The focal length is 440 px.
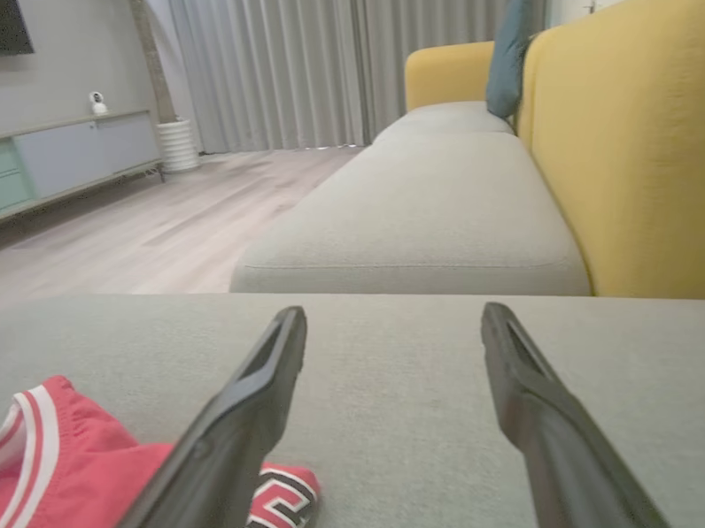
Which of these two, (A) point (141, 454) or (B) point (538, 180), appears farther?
(B) point (538, 180)

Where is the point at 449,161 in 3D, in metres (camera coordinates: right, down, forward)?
(0.246, -0.260, 1.100)

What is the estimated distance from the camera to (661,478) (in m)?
0.213

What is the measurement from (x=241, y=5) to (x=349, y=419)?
415.9 centimetres

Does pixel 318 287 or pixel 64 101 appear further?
pixel 64 101

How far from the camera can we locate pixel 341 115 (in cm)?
383.0

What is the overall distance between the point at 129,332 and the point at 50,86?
302.4 cm

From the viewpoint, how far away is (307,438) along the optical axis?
0.276 m

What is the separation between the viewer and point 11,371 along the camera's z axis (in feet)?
1.367

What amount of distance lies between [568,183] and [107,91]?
3328mm

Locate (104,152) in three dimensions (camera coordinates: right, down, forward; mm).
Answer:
(-1475, -662, 2725)

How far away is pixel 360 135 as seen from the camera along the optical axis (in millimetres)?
3814

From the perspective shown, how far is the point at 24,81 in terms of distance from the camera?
2.606m

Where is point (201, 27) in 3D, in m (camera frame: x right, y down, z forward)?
(-1.269, -1.995, 3.840)

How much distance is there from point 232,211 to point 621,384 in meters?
2.210

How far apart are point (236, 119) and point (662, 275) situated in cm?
408.1

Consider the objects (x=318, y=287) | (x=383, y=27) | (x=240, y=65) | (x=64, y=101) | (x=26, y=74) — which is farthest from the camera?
(x=240, y=65)

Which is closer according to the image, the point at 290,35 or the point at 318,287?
the point at 318,287

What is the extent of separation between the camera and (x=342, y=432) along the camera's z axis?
27.6 cm

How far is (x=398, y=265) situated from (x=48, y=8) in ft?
10.545

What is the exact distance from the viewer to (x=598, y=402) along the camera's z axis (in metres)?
0.268

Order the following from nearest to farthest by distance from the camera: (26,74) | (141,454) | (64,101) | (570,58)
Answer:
1. (141,454)
2. (570,58)
3. (26,74)
4. (64,101)

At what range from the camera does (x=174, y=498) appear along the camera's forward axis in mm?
61
